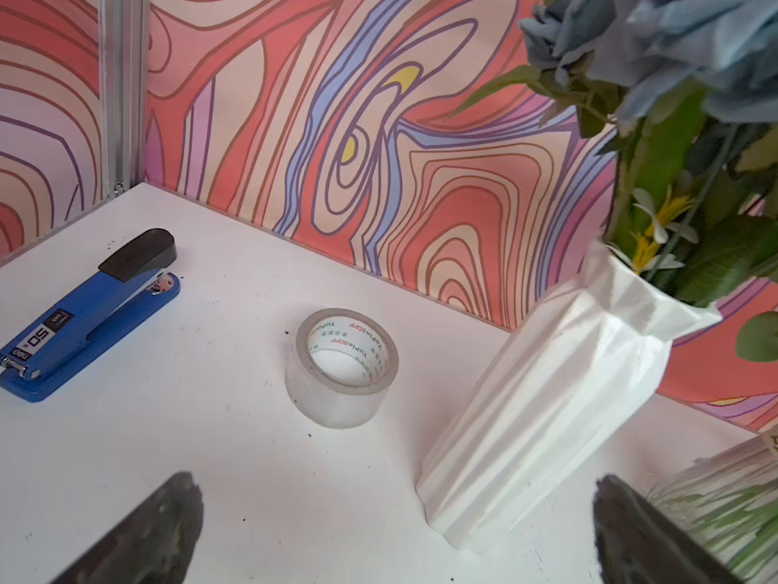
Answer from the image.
> Tell me the distance between the camera and the tape roll.
about 405 mm
> Tell me the width of the tape roll in the real world.
about 88 mm
> distance from camera to the white vase?
about 205 mm
